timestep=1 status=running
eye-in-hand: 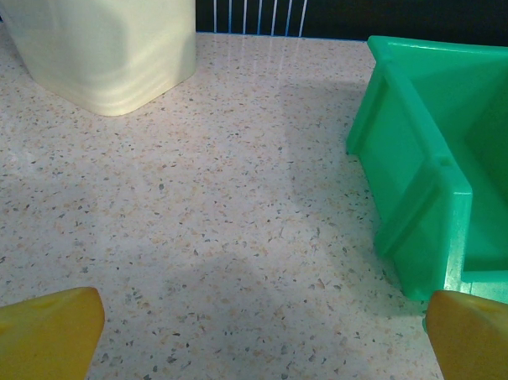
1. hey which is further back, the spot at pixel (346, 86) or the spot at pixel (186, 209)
spot at pixel (346, 86)
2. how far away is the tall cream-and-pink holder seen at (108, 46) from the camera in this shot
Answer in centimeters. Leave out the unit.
23.6
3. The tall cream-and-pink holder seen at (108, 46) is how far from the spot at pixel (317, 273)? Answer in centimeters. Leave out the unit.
21.4
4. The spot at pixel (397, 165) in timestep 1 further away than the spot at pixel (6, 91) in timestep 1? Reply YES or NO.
NO.
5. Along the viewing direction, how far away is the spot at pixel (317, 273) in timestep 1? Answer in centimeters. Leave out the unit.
18.8
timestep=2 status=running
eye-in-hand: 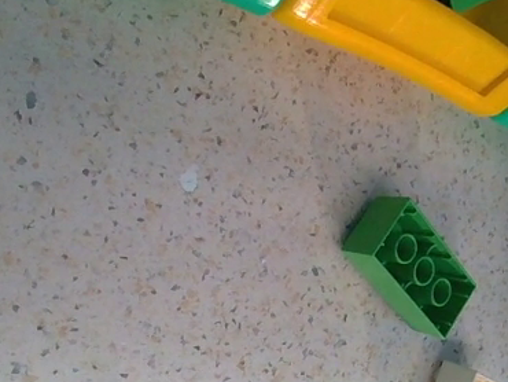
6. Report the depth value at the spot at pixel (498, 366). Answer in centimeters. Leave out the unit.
31.2
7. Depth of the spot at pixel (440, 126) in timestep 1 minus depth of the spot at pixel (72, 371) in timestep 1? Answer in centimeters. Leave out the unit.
18.5
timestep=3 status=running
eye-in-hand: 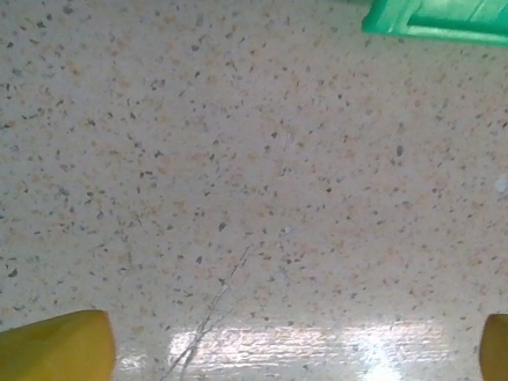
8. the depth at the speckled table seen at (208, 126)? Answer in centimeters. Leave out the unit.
20.6
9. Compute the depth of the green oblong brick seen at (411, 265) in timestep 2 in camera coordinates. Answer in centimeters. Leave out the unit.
24.1
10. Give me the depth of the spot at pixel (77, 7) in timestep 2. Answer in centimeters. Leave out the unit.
17.9
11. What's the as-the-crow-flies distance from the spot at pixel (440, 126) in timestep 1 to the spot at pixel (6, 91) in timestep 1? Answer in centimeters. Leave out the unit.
36.8
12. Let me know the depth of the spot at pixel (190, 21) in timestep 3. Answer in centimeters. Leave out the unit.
19.6
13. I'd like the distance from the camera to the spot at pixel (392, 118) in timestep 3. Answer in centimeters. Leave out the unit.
21.8
